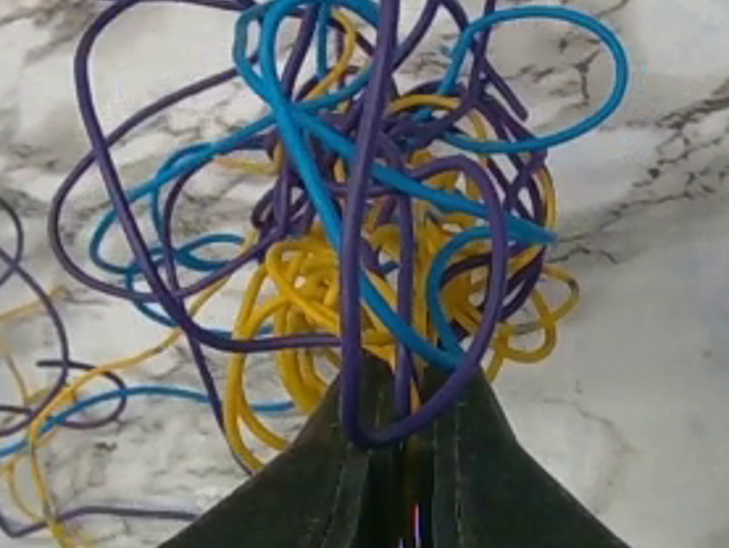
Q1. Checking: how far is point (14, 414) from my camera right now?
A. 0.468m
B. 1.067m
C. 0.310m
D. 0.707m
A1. C.

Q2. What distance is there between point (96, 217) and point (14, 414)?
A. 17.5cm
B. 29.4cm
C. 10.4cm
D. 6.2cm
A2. D.

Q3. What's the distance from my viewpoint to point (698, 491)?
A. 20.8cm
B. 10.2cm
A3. A.

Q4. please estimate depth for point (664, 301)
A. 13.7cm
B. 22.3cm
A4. B.

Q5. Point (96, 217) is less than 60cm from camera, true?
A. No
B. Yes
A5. B.

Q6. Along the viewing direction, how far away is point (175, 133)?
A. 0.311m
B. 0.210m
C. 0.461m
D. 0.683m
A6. A.

